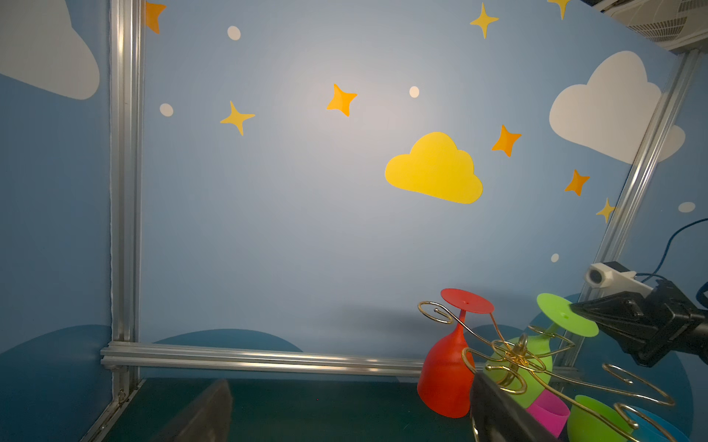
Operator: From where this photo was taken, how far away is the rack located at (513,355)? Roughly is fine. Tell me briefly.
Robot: Somewhere near 0.30 meters.
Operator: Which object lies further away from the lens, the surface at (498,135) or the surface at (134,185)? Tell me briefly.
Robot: The surface at (498,135) lies farther out.
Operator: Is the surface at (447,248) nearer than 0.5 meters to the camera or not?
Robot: no
